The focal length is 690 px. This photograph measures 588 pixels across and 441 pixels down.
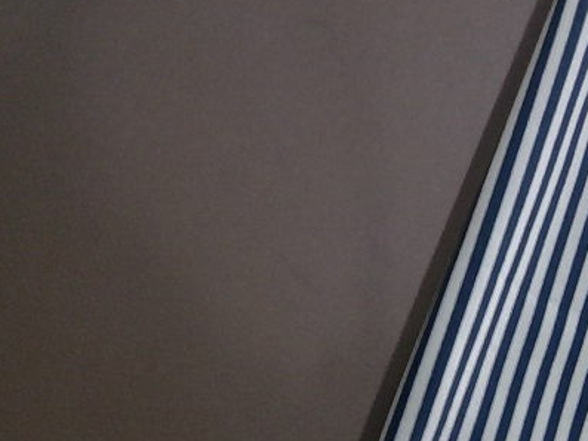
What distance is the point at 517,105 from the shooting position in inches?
7.55

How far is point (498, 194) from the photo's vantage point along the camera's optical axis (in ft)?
0.610

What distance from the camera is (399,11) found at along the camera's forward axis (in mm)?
193

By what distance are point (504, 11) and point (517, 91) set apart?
0.024 m

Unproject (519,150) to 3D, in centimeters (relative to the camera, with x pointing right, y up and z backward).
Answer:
(6.3, 2.0, -18.9)

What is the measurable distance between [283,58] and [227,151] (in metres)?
0.030

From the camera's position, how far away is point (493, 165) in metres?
0.188

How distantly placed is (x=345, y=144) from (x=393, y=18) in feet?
0.127

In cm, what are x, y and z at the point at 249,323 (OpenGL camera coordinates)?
(-1.1, -2.6, -17.2)

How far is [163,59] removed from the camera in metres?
0.182

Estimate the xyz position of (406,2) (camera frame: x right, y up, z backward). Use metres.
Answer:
(0.031, 0.060, -0.194)

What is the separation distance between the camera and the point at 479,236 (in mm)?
183

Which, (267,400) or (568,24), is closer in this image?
(267,400)

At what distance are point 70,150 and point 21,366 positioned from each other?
0.053 meters

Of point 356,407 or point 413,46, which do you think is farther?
point 413,46

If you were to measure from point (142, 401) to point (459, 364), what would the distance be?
0.080m

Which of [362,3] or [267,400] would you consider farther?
[362,3]

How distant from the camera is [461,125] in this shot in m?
0.189

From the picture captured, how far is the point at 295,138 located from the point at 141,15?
0.049 m

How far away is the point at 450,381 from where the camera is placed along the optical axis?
17.4 centimetres

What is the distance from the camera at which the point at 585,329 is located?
182 millimetres
